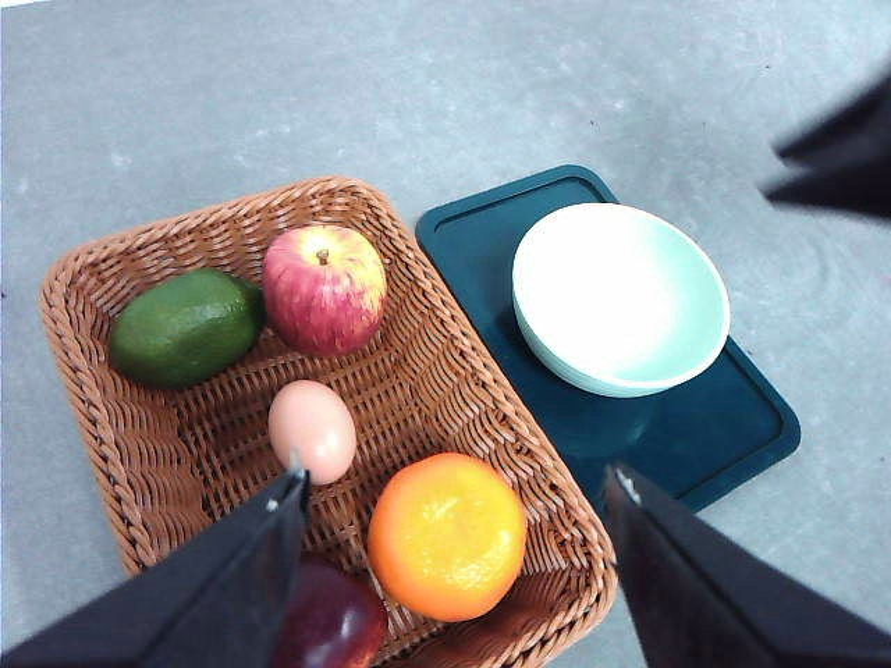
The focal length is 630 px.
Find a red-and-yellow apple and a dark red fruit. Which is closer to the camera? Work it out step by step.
Red-and-yellow apple: pixel (323, 288), depth ≈ 33.9 cm
Dark red fruit: pixel (332, 618), depth ≈ 26.8 cm
Compare the depths: 26.8 < 33.9
Closer: dark red fruit
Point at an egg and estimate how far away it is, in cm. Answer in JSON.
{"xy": [313, 430], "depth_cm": 32.7}
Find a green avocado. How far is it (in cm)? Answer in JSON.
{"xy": [185, 327], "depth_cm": 33.6}
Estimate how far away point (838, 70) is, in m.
0.661
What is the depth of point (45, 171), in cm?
45.1
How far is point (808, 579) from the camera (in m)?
0.378
